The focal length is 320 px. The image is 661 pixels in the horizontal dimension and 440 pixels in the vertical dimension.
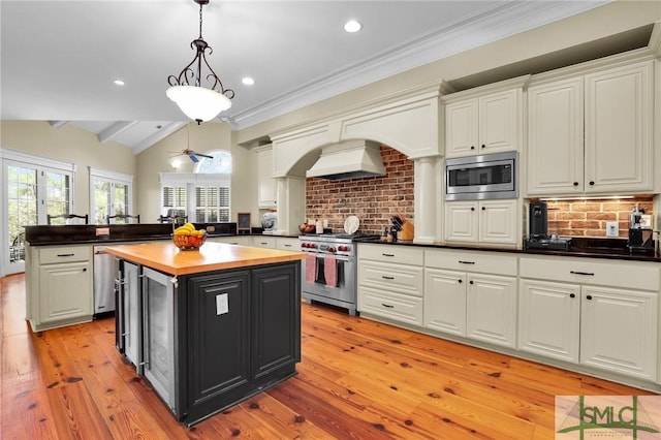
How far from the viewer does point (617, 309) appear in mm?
2260

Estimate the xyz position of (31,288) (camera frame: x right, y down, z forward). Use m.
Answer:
(-3.12, 0.72, 3.37)

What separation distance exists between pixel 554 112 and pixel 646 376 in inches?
80.5

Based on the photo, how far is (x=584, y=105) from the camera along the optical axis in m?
2.57

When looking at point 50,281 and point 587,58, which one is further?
point 50,281

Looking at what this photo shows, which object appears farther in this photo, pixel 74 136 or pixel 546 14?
pixel 74 136

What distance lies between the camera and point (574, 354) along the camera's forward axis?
2426mm

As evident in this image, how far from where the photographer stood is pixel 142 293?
228cm

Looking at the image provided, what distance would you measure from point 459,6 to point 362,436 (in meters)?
3.21

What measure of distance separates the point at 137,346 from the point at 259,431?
117 cm

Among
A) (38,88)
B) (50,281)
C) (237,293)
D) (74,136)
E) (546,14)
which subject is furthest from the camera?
(74,136)

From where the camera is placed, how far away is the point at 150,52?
338cm

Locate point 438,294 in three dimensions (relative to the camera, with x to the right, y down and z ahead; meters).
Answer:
(1.05, 0.73, 3.13)

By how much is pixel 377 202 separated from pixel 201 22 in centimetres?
279

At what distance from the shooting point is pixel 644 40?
8.20ft

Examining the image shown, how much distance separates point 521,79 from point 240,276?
2.83 m

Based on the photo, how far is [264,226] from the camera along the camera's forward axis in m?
5.80

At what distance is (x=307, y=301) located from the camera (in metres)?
4.47

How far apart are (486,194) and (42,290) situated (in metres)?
4.58

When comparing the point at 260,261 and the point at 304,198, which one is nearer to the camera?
the point at 260,261

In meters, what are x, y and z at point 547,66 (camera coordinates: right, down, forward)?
(1.95, -1.38, 2.90)

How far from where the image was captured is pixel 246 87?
4.38 m

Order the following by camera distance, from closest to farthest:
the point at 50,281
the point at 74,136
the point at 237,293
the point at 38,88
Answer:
the point at 237,293
the point at 50,281
the point at 38,88
the point at 74,136
